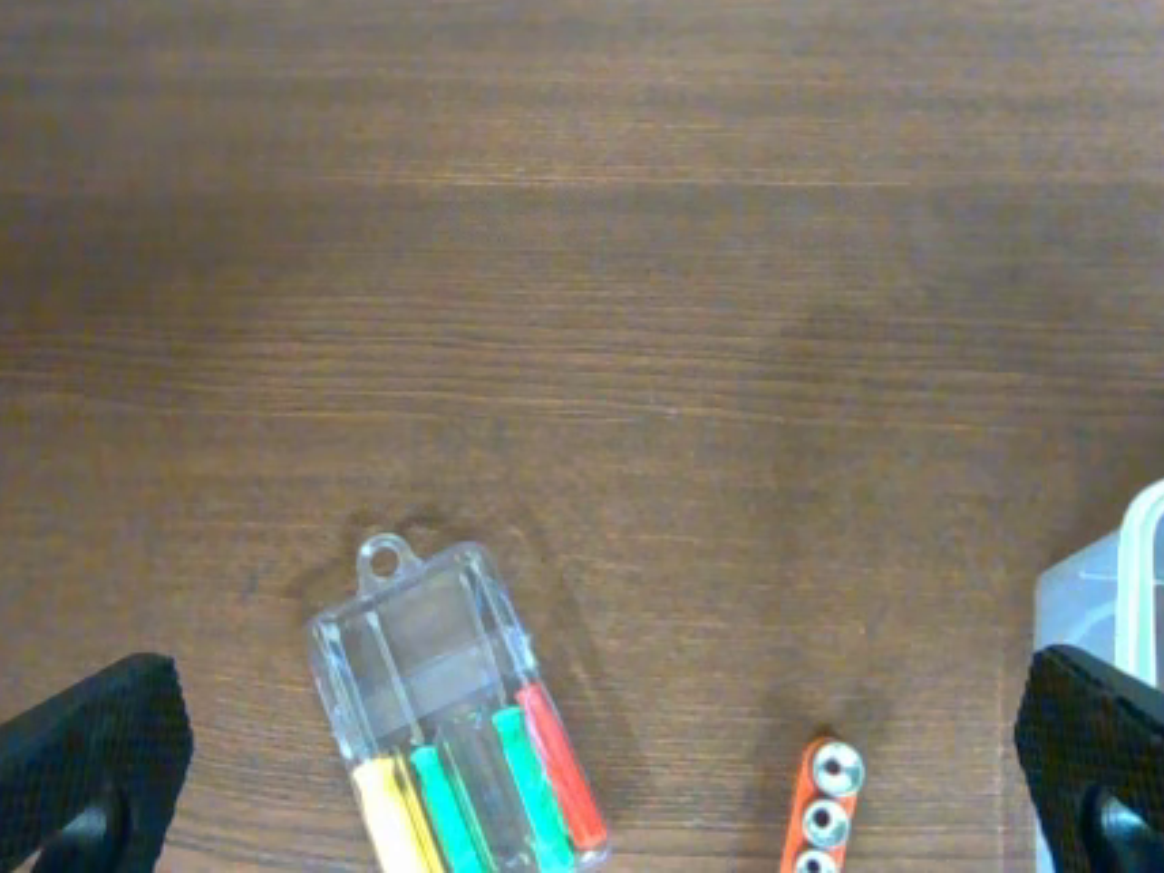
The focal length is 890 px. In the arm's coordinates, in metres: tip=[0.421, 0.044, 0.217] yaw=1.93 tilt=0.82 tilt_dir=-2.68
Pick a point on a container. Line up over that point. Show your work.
Container: pixel (471, 787)
Where the gripper would land: (674, 715)
Error right in the picture ≈ -0.068 m
Error up in the picture ≈ -0.024 m
Picture right, in the arm's axes = (cos(yaw), sin(yaw)) = (cos(1.93), sin(1.93)) = (-0.352, 0.936)
Picture up, in the arm's axes = (-sin(yaw), cos(yaw)) = (-0.936, -0.352)
Move = error right × picture right + error up × picture up = -0.068 × (-0.352, 0.936) + (-0.024) × (-0.936, -0.352) = (0.046, -0.055) m
Target = tip + move = (0.421, 0.044) + (0.046, -0.055) = (0.467, -0.011) m
Length of the move = √(0.046² + (-0.055)²) = 0.072 m
Already lined up (within 0.02 m)? 0.072 ≥ 0.02, so no
